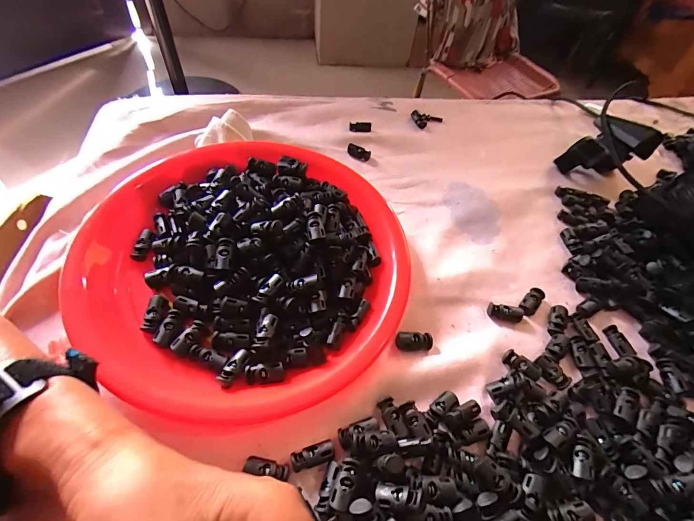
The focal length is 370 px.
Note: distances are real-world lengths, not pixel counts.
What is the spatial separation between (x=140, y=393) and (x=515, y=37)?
133.6 cm

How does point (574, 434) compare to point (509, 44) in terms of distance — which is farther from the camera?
point (509, 44)

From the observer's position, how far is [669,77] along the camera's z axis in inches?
51.36

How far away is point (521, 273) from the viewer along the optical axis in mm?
343

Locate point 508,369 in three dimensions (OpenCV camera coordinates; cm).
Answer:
(12.4, 8.4, 28.1)

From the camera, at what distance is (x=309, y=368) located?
0.870 feet

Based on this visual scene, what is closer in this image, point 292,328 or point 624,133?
point 292,328

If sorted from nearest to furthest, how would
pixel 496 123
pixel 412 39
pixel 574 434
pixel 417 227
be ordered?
pixel 574 434 < pixel 417 227 < pixel 496 123 < pixel 412 39

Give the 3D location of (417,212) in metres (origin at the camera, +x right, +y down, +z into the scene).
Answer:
(0.073, -0.049, 0.378)

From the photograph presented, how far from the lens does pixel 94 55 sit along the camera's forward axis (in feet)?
4.303

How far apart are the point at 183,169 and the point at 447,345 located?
27.8 centimetres

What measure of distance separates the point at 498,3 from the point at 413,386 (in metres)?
1.157

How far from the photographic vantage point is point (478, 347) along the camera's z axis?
0.291 meters

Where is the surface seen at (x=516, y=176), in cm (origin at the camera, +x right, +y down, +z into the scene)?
(20.1, -9.9, 43.4)

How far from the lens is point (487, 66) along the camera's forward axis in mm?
1081

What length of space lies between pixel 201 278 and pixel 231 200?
7.3 centimetres

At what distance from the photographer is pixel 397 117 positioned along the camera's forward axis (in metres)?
0.475

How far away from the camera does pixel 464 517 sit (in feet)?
0.676

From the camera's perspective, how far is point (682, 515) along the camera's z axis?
212 mm

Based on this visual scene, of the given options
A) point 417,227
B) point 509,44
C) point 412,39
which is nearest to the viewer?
point 417,227

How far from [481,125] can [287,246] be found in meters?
0.350

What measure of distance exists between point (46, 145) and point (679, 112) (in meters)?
1.629

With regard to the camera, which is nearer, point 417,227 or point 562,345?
point 562,345
